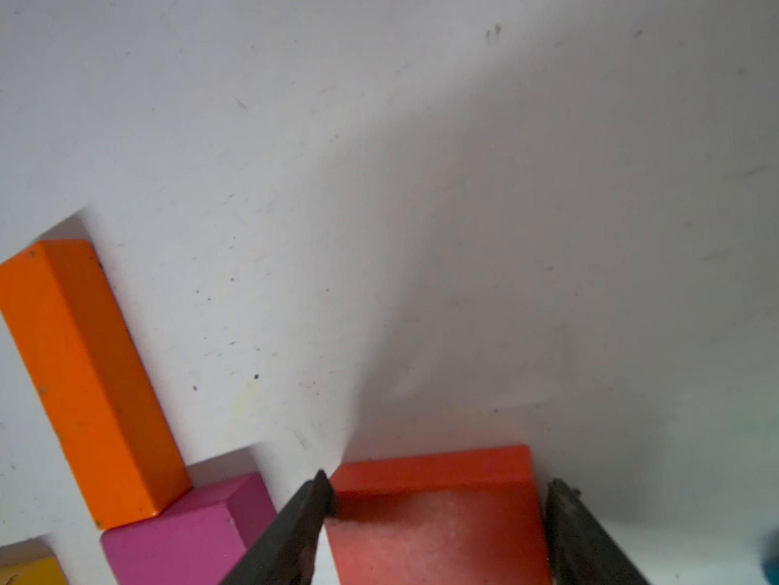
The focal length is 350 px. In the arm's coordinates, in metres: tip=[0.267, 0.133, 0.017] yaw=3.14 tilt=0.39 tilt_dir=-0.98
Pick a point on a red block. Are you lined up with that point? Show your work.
Red block: pixel (442, 534)
Going straight down, the gripper lands at: (429, 498)
Gap right in the image ~ 0.004 m
Gap up in the image ~ -0.006 m
Image right, in the arm's axes = (cos(yaw), sin(yaw)) = (cos(3.14), sin(3.14)) = (-1.000, 0.002)
Image up, in the arm's axes = (-sin(yaw), cos(yaw)) = (-0.002, -1.000)
Move = gap right * image right + gap up * image up = 0.004 * (-1.000, 0.002) + (-0.006) * (-0.002, -1.000) = (-0.004, 0.006) m
Goal = tip + move = (0.267, 0.133) + (-0.004, 0.006) = (0.263, 0.139) m
Length of the move = sqrt((-0.004)**2 + 0.006**2) = 0.007 m
Lined up (within 0.02 m)? 0.007 < 0.02, so yes
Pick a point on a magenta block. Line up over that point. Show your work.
Magenta block: pixel (183, 541)
Going straight down, the gripper lands at: (429, 498)
Gap right in the image ~ -0.080 m
Gap up in the image ~ -0.024 m
Image right, in the arm's axes = (cos(yaw), sin(yaw)) = (cos(3.14), sin(3.14)) = (-1.000, 0.002)
Image up, in the arm's axes = (-sin(yaw), cos(yaw)) = (-0.002, -1.000)
Move = gap right * image right + gap up * image up = -0.080 * (-1.000, 0.002) + (-0.024) * (-0.002, -1.000) = (0.080, 0.024) m
Goal = tip + move = (0.267, 0.133) + (0.080, 0.024) = (0.347, 0.157) m
Length of the move = sqrt(0.080**2 + 0.024**2) = 0.084 m
Lined up already (within 0.02 m)? 0.084 >= 0.02, so no
